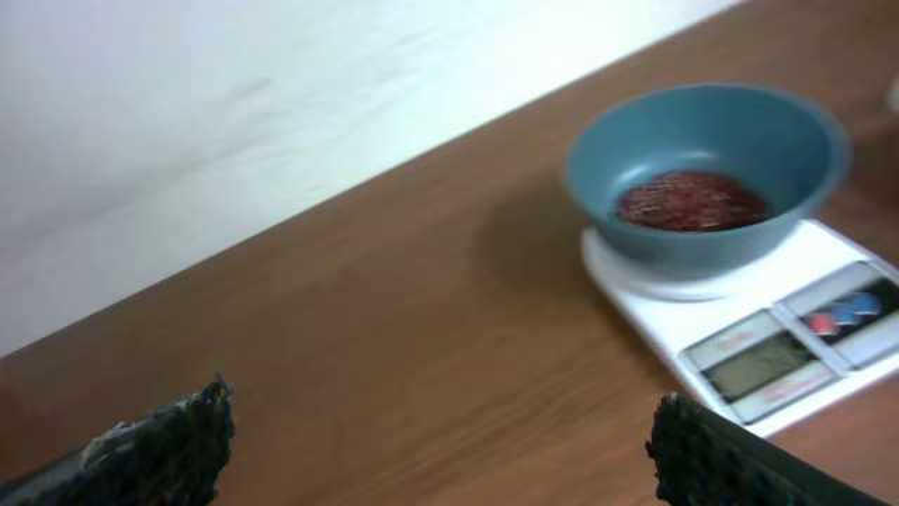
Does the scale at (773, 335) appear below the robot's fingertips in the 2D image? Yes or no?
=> no
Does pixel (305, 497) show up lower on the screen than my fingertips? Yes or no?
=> yes
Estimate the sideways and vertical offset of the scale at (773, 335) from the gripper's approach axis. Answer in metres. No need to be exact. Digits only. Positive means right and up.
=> 0.21, -0.10
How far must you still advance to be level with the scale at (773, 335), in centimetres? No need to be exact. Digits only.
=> 17
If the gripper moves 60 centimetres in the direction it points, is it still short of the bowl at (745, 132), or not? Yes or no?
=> no
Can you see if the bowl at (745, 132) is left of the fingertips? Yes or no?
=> no
